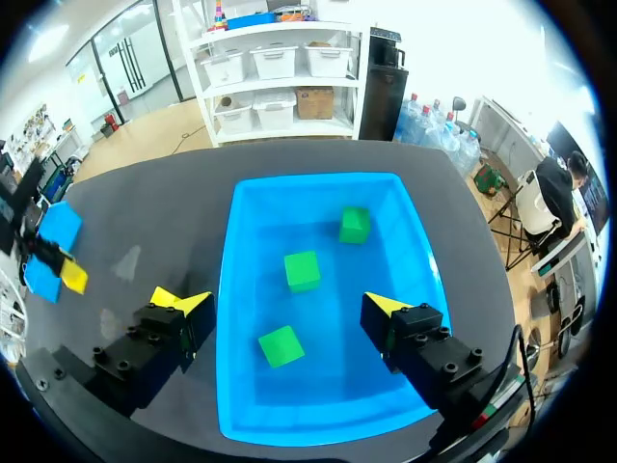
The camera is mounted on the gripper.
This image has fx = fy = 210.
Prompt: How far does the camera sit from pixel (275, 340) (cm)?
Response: Seen from the camera, pixel (275, 340) lies at a depth of 14.8 cm.

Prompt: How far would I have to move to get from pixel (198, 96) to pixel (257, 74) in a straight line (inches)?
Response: The Euclidean distance from pixel (198, 96) to pixel (257, 74) measures 17.4 in.

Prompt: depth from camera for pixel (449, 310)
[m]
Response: In camera coordinates, pixel (449, 310) has a depth of 0.174 m.

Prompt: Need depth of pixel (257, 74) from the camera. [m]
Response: Pixel (257, 74) sits 1.123 m from the camera.

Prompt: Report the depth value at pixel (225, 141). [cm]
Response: Pixel (225, 141) has a depth from the camera of 141.9 cm.

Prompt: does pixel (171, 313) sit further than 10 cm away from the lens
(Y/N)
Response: N.

